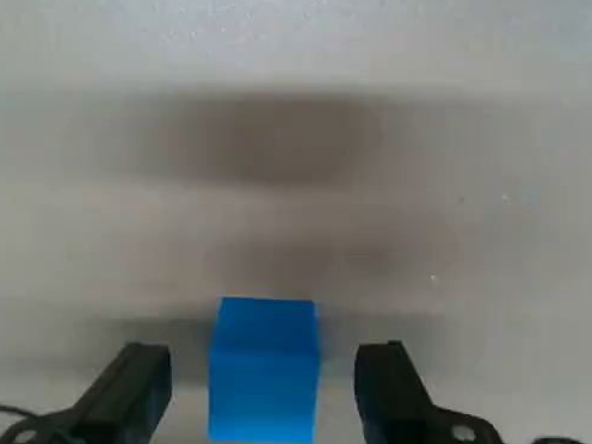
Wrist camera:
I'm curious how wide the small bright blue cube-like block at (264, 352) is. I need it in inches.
1.3 in wide.

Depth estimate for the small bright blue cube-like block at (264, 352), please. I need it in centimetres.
Looks like 14.5 cm.

